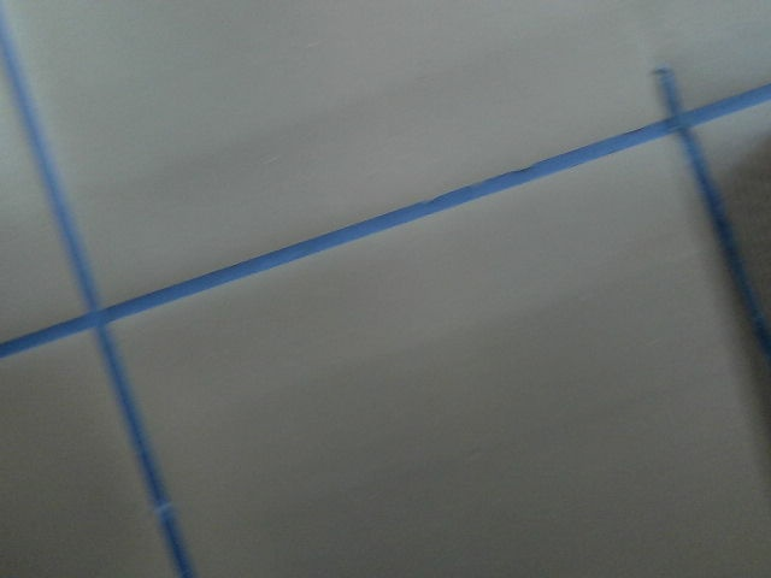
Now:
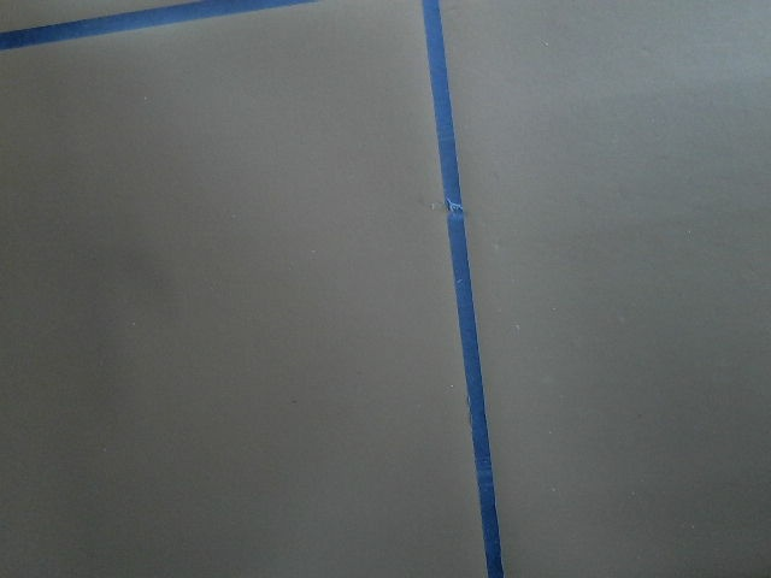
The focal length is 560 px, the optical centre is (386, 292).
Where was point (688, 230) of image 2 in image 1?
[368, 496]
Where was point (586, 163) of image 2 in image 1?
[263, 452]
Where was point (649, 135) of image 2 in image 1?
[314, 417]
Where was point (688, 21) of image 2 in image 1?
[325, 313]
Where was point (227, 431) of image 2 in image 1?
out of view
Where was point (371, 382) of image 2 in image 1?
out of view
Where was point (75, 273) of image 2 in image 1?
out of view
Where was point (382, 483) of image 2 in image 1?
out of view
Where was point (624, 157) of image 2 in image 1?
[296, 440]
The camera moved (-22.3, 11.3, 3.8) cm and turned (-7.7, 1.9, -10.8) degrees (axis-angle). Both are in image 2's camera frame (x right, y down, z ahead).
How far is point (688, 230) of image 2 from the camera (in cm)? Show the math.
Match in image 1: (368, 496)
Lens distortion: small
Corrected for the turn = (368, 496) rotated by (7.7, -1.9, 10.8) degrees = (321, 407)
Parallax in x = 321 − 688 = -367 px
Pixels from centre = 321 − 386 = -65 px
Depth = (focal length × move right − pixels from centre × move ahead) / parallax = (560 × (-22.3) − (-65) × 3.8) / (-367) = (-12488 − (-247)) / (-367) = -12241 / (-367) = 33.4 cm
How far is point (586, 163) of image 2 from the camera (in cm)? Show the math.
Match in image 1: (263, 452)
Lens distortion: small
Corrected for the turn = (263, 452) rotated by (7.7, -1.9, 10.8) degrees = (226, 348)
Parallax in x = 226 − 586 = -360 px
Pixels from centre = 226 − 386 = -160 px
Depth = (focal length × move right − pixels from centre × move ahead) / parallax = (560 × (-22.3) − (-160) × 3.8) / (-360) = (-12488 − (-608)) / (-360) = -11880 / (-360) = 33.0 cm
